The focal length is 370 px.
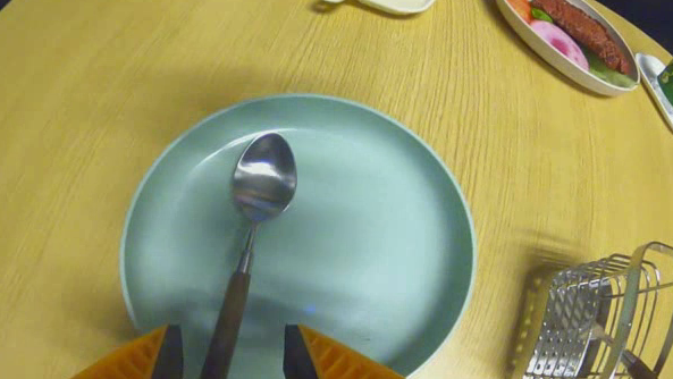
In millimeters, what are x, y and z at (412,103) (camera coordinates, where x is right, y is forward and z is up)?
(61, 278, 74)

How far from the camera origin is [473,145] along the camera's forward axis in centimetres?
26.8

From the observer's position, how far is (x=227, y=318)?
173 mm

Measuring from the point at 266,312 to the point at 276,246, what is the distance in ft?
0.150

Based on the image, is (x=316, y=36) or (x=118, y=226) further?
(x=316, y=36)

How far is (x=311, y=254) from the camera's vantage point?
21.9cm

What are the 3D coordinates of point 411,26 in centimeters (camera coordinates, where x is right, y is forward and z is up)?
(8.0, 31.8, 17.2)

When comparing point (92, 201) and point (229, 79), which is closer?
point (92, 201)

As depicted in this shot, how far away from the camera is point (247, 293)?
0.204 meters

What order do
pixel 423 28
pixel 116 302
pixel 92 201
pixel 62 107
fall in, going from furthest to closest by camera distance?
1. pixel 423 28
2. pixel 62 107
3. pixel 92 201
4. pixel 116 302

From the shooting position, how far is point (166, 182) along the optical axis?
0.686ft

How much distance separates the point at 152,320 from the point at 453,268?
17.7 cm

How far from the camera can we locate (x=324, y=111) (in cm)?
24.3

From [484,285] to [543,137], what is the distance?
153 millimetres

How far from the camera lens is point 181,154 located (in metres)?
0.214

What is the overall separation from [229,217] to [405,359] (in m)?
0.144

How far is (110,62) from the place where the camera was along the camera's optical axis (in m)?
0.271

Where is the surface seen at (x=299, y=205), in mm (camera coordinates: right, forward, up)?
(-23, 230, -12)

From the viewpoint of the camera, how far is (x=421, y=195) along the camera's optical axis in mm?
236

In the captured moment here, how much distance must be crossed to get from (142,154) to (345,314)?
18.6cm

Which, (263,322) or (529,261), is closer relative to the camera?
(263,322)

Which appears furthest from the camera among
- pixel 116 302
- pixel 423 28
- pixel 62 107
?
pixel 423 28

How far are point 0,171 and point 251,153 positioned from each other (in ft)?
0.725
